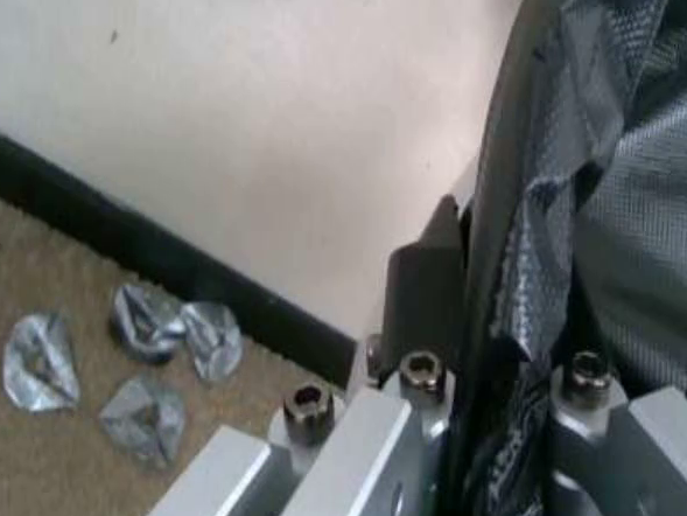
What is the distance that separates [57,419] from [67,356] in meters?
0.036

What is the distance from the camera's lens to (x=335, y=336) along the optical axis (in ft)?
1.808

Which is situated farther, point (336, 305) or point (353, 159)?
point (336, 305)

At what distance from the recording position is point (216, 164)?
0.445 m

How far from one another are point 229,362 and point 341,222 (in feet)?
0.502

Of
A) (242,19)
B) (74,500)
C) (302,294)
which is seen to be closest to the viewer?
(242,19)

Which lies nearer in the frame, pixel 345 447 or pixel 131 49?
pixel 345 447

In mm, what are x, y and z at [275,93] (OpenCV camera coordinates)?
(-45, -84, 399)

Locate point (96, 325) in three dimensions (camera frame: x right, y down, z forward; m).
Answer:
(-0.196, 0.040, 0.488)

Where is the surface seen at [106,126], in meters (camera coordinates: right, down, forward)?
(-0.170, -0.072, 0.438)

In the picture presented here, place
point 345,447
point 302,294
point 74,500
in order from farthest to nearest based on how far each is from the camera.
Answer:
point 302,294, point 74,500, point 345,447

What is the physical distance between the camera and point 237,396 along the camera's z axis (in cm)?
53.2

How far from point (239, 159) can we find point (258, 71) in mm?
65

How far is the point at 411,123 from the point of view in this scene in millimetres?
397

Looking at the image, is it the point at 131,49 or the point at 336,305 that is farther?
the point at 336,305

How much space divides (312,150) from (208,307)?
17.3 centimetres

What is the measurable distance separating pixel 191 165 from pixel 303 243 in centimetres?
9.9

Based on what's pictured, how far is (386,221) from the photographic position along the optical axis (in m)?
0.456

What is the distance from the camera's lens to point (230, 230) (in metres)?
0.487

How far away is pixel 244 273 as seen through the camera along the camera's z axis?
51.8 centimetres

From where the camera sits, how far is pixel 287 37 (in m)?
0.371

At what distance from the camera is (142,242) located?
1.652ft

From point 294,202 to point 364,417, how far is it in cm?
37.4
